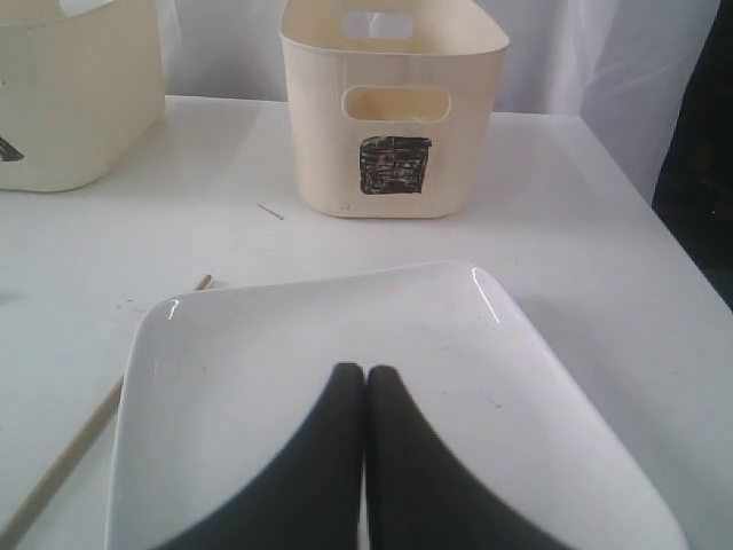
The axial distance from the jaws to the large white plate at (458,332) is 23.5cm.
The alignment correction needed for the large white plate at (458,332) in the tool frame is 6.7cm right and 11.3cm down.
